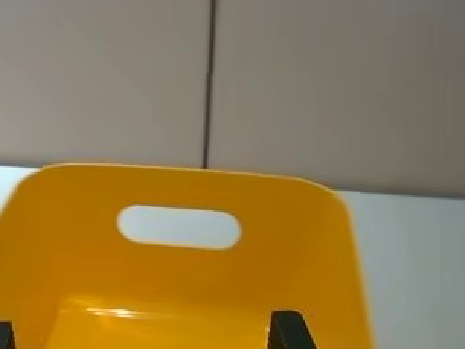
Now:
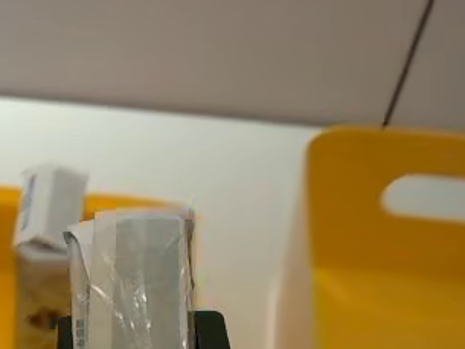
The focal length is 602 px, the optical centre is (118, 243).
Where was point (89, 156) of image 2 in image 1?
out of view
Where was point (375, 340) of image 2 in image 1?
out of view
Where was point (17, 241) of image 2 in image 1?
out of view
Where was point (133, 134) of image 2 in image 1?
out of view
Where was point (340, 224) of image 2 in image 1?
[92, 252]
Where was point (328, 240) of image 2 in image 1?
[86, 267]
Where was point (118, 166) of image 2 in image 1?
out of view
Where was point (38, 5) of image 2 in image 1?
out of view
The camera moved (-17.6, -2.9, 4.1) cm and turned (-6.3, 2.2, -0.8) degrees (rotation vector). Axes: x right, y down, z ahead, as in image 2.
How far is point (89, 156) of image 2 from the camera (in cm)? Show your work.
Same point in image 1: out of view, so can't triangulate
Estimated depth ≈ 51.2 cm
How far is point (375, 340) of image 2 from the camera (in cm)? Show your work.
Same point in image 1: out of view, so can't triangulate
Estimated depth ≈ 38.0 cm
